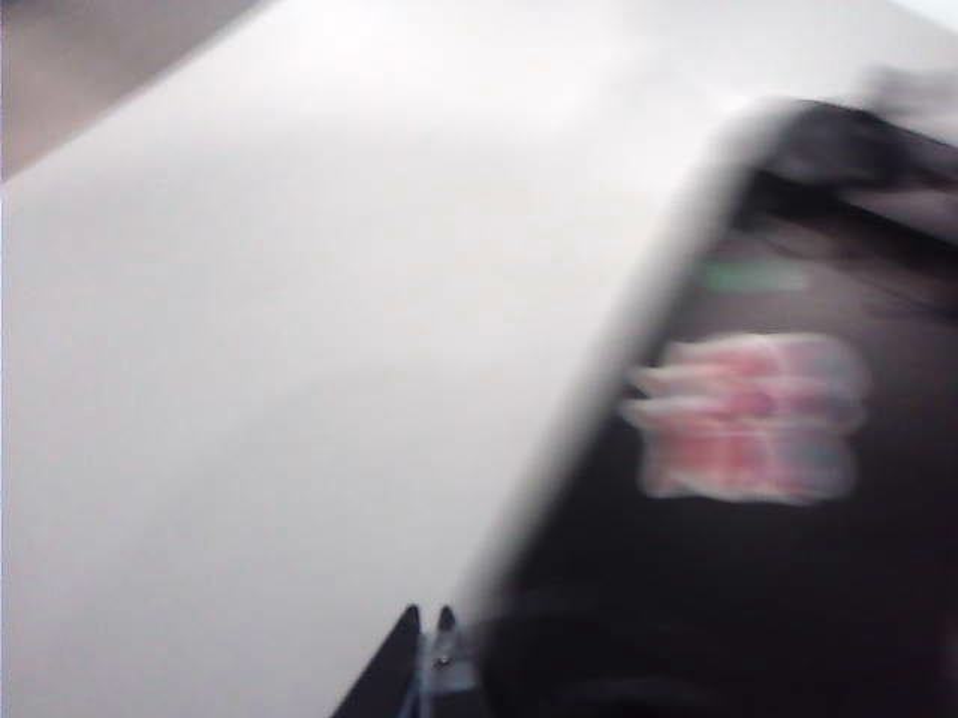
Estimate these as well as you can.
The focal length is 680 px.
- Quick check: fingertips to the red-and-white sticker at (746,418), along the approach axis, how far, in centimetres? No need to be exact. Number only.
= 6
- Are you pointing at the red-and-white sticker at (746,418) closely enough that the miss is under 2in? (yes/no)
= no
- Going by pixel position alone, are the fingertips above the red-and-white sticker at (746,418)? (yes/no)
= no
